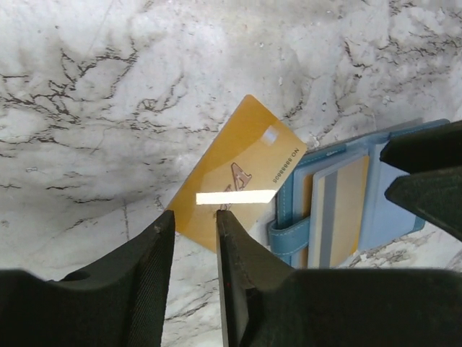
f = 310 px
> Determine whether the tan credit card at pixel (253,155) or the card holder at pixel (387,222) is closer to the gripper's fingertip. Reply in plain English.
the tan credit card
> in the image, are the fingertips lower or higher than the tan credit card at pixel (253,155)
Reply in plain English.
The fingertips are lower in the image.
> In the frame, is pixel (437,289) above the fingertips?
no
